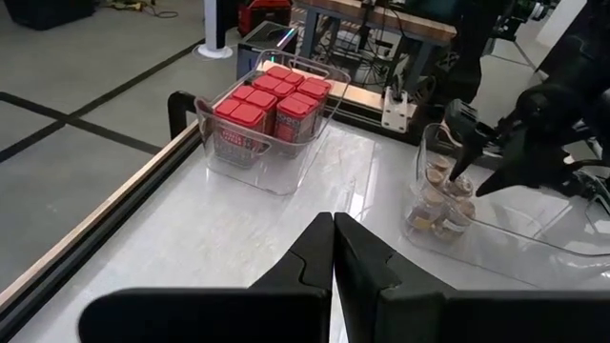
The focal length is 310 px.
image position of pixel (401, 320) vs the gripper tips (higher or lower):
lower
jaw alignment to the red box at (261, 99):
left by 83 millimeters and up by 1 millimeter
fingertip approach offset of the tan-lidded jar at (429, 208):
296 millimeters
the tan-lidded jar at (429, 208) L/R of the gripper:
right
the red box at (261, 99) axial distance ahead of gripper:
396 millimeters
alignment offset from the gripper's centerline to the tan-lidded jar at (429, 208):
right by 161 millimeters and down by 138 millimeters
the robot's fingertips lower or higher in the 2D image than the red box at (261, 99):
lower
